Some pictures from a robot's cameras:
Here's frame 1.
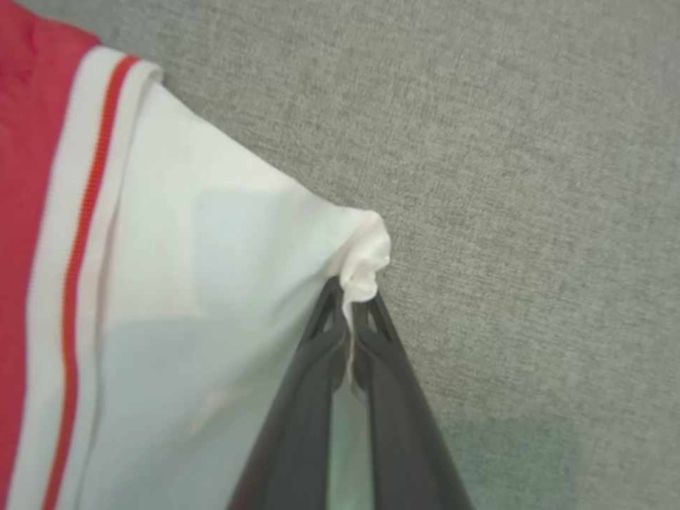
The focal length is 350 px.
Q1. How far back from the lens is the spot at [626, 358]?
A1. 4.4 inches

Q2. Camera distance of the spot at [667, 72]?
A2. 4.6 inches

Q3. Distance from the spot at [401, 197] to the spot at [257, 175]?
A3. 1.6 inches

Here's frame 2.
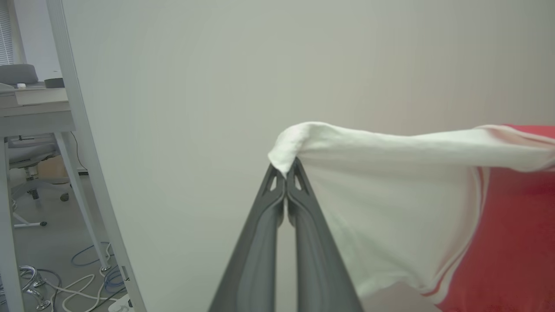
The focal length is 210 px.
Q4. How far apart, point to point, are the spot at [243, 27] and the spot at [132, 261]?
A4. 16.8 inches

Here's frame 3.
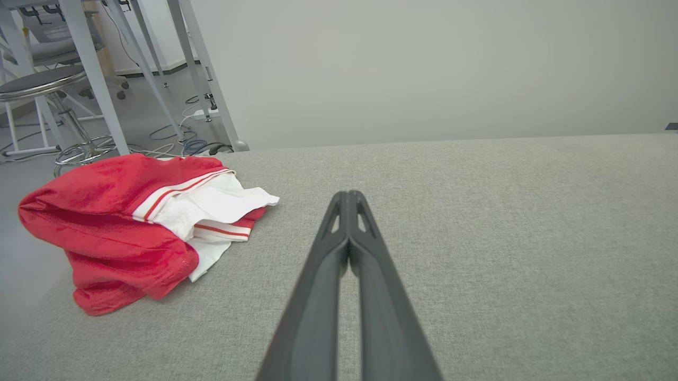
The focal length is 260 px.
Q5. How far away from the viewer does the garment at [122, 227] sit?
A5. 9.8 inches

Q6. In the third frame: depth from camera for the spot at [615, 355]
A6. 7.0 inches

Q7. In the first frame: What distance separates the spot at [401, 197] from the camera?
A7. 3.9 inches

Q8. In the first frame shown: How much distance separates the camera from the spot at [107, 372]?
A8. 3.5 inches

